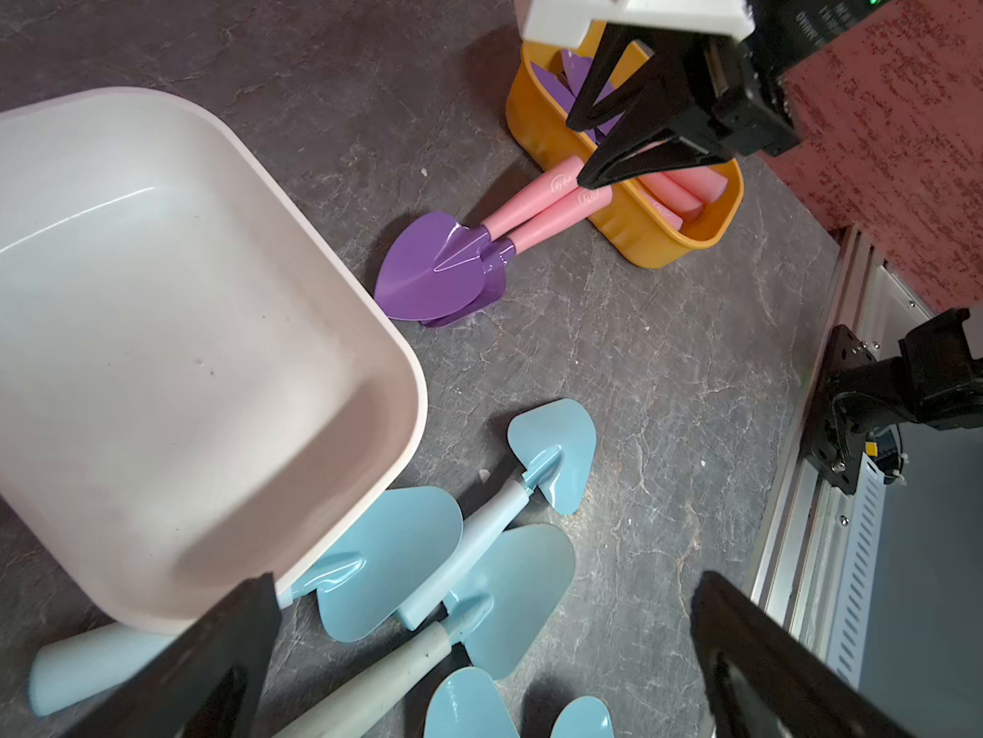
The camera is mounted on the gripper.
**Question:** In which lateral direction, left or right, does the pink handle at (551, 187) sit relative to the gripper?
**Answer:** right

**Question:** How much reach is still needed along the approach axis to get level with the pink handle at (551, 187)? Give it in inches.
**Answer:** 12.4 in

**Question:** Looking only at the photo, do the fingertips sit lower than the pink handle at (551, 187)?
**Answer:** yes

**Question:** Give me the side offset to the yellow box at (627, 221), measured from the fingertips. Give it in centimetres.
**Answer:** right by 13.4 cm

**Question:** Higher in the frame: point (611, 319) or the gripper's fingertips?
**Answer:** point (611, 319)

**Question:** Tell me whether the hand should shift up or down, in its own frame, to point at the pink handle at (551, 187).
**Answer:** up

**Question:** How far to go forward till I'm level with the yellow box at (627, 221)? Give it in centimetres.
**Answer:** 33.7 cm

